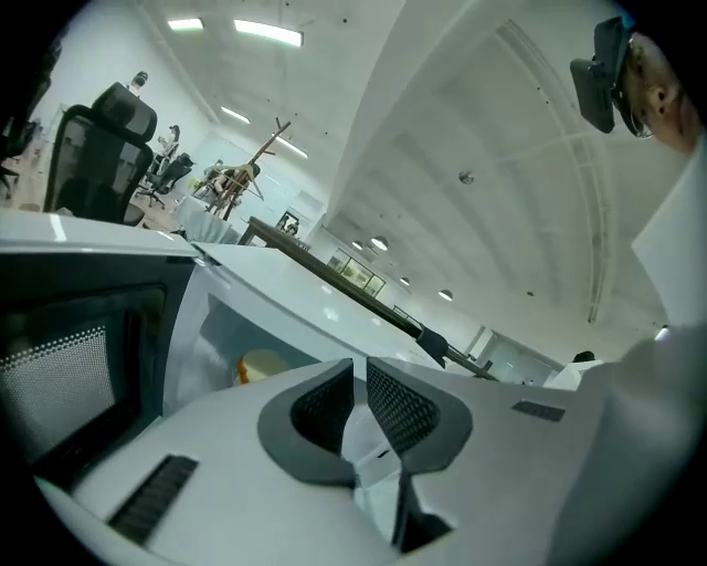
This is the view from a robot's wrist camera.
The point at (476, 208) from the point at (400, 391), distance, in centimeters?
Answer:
333.1
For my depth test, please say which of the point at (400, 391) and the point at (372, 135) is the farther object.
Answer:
point at (372, 135)
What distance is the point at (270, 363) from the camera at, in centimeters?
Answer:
26.1
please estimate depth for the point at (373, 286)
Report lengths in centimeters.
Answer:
619.7
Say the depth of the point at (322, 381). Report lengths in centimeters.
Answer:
7.7
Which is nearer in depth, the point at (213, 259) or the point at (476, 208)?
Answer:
point at (213, 259)
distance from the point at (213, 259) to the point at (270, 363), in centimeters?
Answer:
22.4
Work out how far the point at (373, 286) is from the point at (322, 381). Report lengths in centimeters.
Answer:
616.4
